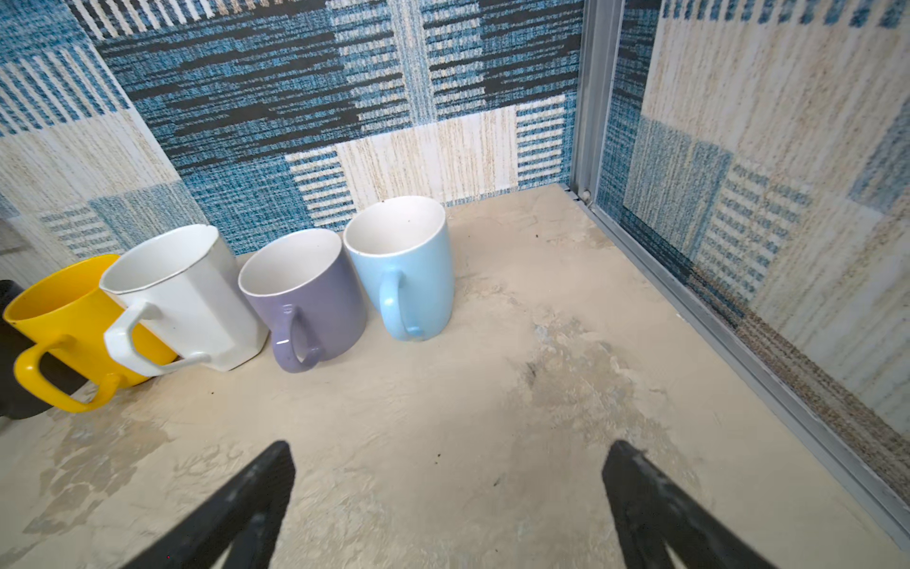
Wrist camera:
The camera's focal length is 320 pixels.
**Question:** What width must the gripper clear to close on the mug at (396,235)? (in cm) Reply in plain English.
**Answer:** Side to side, the width of the mug at (396,235) is about 7.2 centimetres.

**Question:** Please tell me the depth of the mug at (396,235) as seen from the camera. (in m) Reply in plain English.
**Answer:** Seen from the camera, the mug at (396,235) lies at a depth of 0.293 metres.

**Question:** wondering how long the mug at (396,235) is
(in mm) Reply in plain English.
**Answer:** Judging from the image, the mug at (396,235) is about 117 millimetres long.

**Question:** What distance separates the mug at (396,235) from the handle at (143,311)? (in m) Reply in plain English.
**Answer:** The 3D distance between the mug at (396,235) and the handle at (143,311) comes to 0.189 metres.

